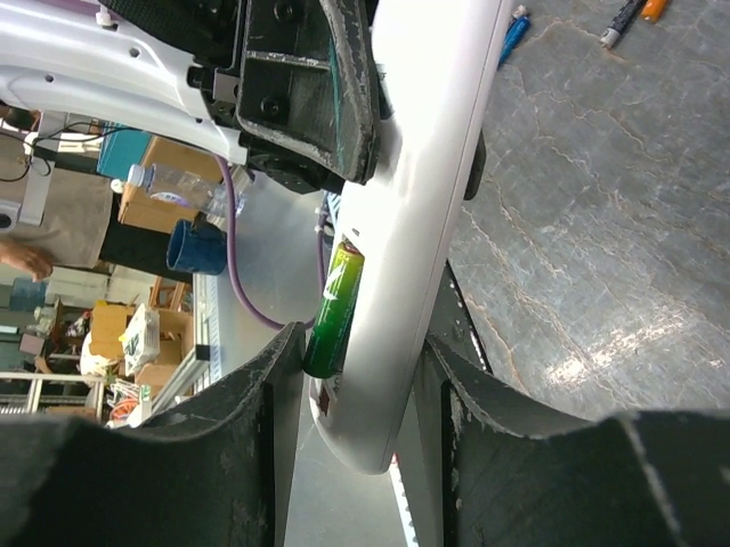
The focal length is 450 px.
Query: What's the distance from my viewpoint to the orange battery at column 650, row 16? Roughly is fine.
Result: Roughly 28 cm
Query: Could you work out how far sideways the hand has to go to line up with the orange battery at column 650, row 16? Roughly is fine.
Result: Right 19 cm
Query: Measure how far the green battery at column 331, row 333 is from the gripper's fingertips. Roughly is fine.
Result: Roughly 2 cm
